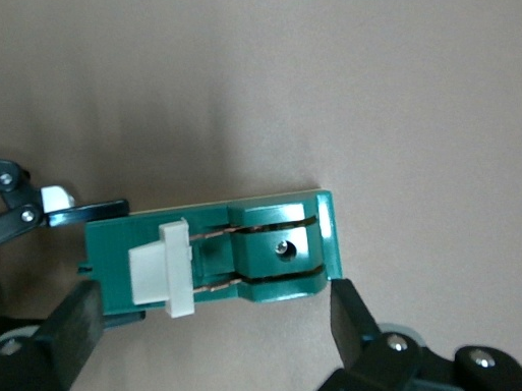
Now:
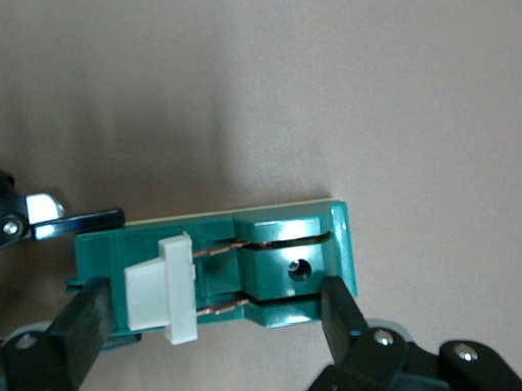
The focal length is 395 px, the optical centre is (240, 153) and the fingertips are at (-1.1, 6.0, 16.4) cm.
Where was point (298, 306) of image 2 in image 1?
[285, 283]
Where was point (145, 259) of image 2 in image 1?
[147, 241]
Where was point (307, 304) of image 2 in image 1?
[294, 282]
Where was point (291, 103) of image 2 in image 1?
[282, 101]
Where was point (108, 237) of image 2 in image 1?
[114, 224]
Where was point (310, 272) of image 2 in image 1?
[296, 253]
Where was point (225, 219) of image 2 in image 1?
[220, 207]
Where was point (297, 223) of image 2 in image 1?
[284, 208]
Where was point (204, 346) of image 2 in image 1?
[203, 325]
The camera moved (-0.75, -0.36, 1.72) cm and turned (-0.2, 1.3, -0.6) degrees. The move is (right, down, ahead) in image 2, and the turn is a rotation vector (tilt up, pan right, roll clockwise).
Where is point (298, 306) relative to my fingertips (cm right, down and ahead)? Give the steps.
Match in image 1: (285, 283)
Lens distortion: small
Without the rotation = (285, 283) rotated by (0.2, -1.3, 0.6) degrees = (275, 282)
Shift in y = 282 - 306 = -24 px
Pixels from centre = 282 - 153 = 129 px
Depth = (focal length * move down - pixels from centre * move ahead) / shift = (395 * (-0.36) - 129 * 1.72) / (-24) = (-142.2 - 221.88) / (-24) = -364.08 / (-24) = 15.2 cm
Right of the camera = (x - centre x) * depth / focal length = (298 - 240) * 15.2 / 395 = 2.2 cm
Down from the camera = (y - centre y) * depth / focal length = (306 - 153) * 15.2 / 395 = 5.9 cm
Offset = (right, down, depth) - fingertips = (2.2, 5.9, 15.2) - (-1.1, 6.0, 16.4) = (3.3, -0.1, -1.2) cm
Is that point where the fingertips would close? maybe
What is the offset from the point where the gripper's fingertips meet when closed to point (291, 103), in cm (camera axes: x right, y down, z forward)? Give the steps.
Match in image 1: (282, 101)
Lens distortion: small
Without the rotation = (282, 101) rotated by (0.2, -1.3, 0.6) degrees = (274, 100)
Shift in x = 274 - 291 = -17 px
Pixels from centre = 274 - 240 = 34 px
Depth = (focal length * move right - pixels from centre * move ahead) / shift = (395 * (-0.75) - 34 * 1.72) / (-17) = (-296.25 - 58.48) / (-17) = -354.73 / (-17) = 20.9 cm
Right of the camera = (x - centre x) * depth / focal length = (291 - 240) * 20.9 / 395 = 2.7 cm
Down from the camera = (y - centre y) * depth / focal length = (103 - 153) * 20.9 / 395 = -2.6 cm
Offset = (right, down, depth) - fingertips = (2.7, -2.6, 20.9) - (-1.1, 6.0, 16.4) = (3.8, -8.6, 4.5) cm
Is that point where the fingertips would close? no
